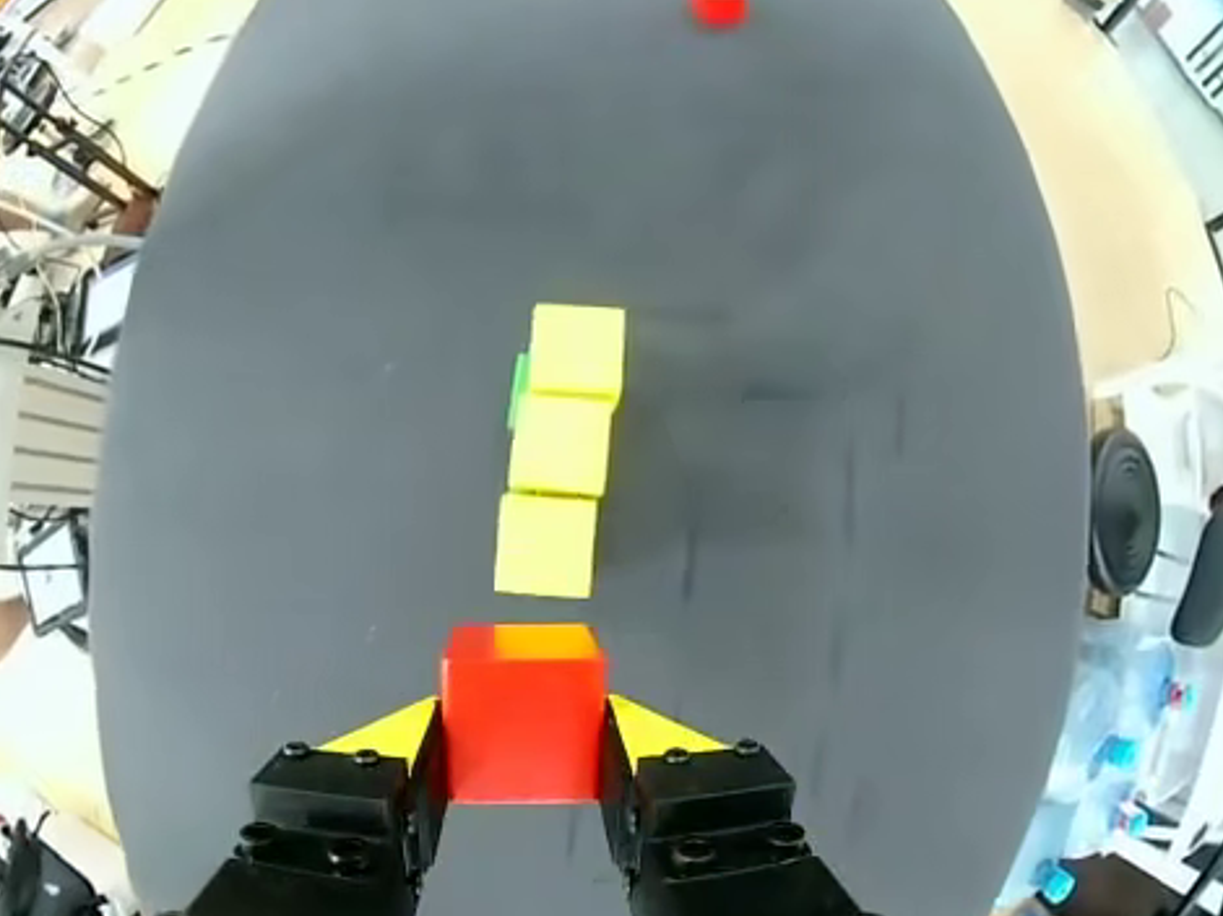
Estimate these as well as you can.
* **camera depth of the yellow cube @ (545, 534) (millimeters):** 173
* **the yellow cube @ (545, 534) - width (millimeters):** 29
